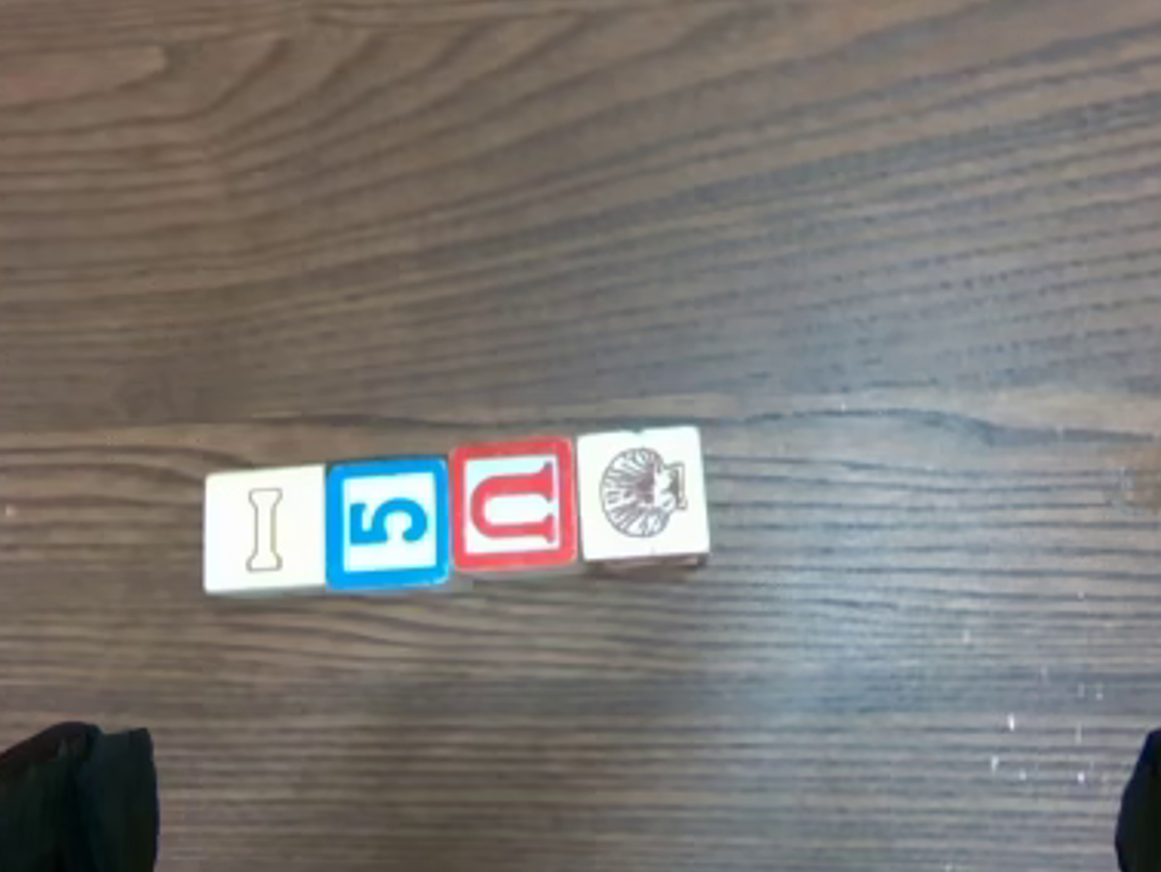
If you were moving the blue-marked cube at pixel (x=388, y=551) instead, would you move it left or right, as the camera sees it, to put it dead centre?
right

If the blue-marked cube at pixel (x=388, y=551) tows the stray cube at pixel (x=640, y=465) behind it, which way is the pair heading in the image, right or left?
left

